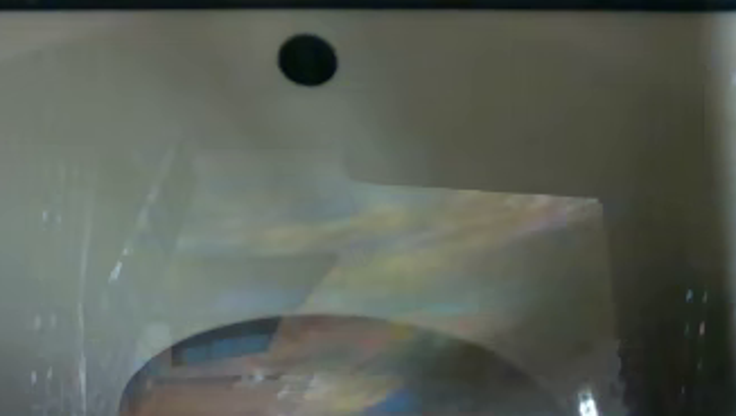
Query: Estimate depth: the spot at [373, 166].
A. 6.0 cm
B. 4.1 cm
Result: A
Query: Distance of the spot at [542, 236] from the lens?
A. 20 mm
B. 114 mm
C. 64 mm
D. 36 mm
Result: C
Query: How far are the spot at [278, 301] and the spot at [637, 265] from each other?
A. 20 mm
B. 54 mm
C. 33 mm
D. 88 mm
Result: C
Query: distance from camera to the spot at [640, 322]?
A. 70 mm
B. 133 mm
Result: A
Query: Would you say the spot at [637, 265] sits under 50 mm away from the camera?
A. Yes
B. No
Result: B
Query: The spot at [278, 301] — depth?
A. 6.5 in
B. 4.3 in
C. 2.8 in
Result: C
